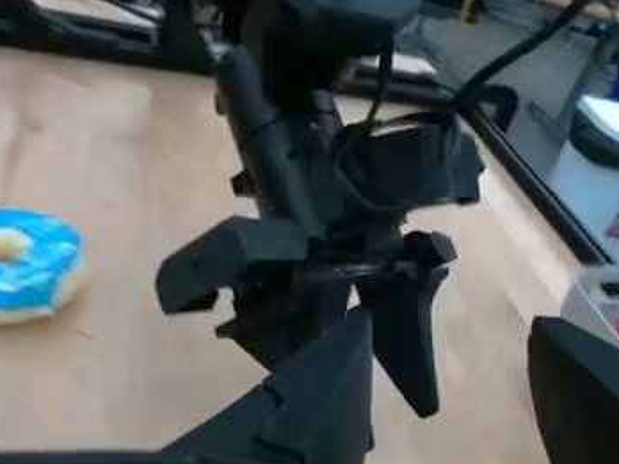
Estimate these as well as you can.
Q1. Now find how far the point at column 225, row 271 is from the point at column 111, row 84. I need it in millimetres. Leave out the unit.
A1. 456

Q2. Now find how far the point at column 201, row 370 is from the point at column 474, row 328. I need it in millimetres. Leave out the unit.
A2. 201

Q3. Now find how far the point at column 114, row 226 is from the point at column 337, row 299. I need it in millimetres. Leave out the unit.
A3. 251

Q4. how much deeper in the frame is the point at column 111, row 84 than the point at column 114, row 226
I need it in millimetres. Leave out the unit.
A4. 166

